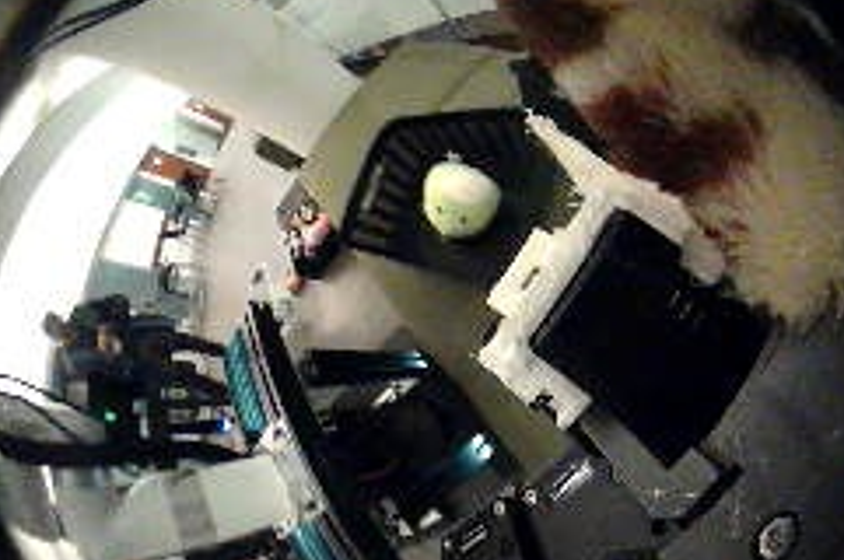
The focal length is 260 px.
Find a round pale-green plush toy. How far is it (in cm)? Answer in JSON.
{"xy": [464, 197], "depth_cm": 41.3}
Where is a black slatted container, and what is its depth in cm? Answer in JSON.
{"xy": [372, 229], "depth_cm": 57.8}
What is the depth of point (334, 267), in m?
1.473
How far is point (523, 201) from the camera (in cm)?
46.8
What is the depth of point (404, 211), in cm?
61.3
